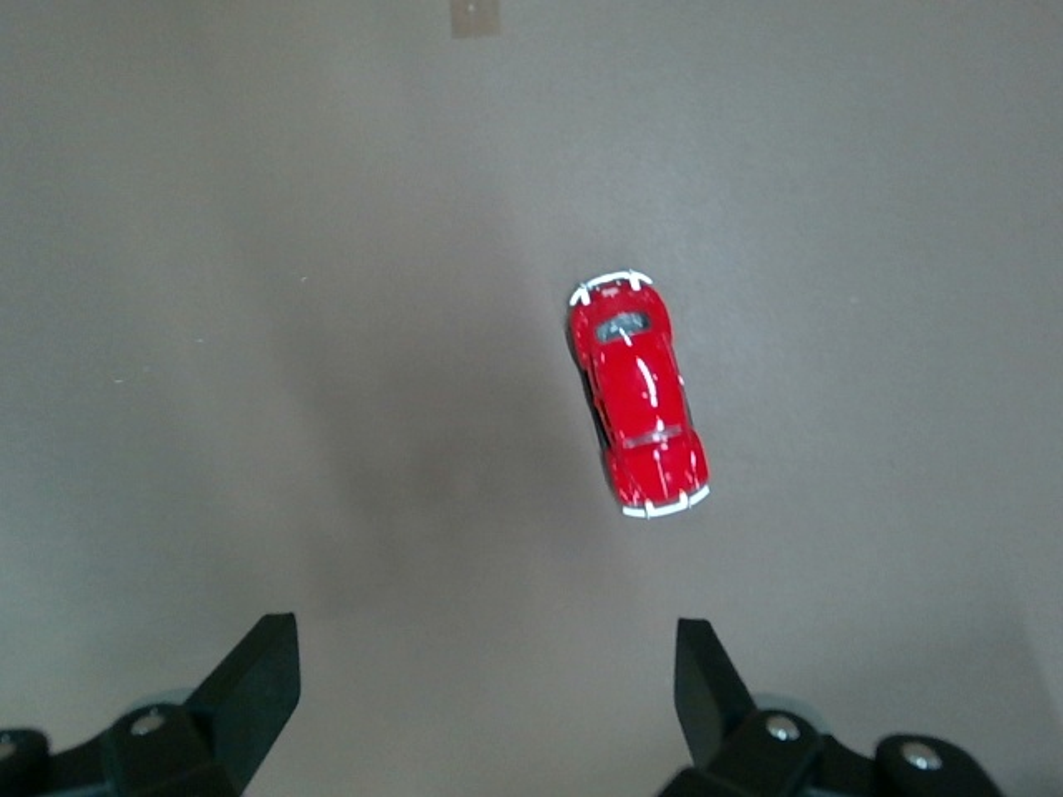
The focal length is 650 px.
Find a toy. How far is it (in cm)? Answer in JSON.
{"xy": [618, 316], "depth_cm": 28.2}
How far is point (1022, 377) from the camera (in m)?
0.30
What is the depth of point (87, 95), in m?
0.31
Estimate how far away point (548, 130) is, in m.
0.30
